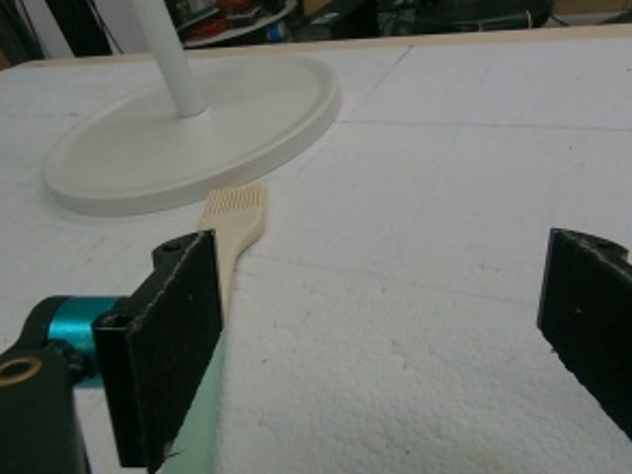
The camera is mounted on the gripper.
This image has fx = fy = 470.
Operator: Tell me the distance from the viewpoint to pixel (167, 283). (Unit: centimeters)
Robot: about 8 centimeters
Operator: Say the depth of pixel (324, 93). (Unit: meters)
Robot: about 0.31 meters
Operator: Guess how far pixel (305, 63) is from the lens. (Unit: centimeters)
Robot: about 36 centimeters
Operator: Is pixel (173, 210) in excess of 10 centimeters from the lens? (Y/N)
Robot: Y
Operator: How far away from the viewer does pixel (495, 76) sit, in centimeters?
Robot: about 30 centimeters
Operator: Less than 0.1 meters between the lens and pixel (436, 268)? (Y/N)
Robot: N
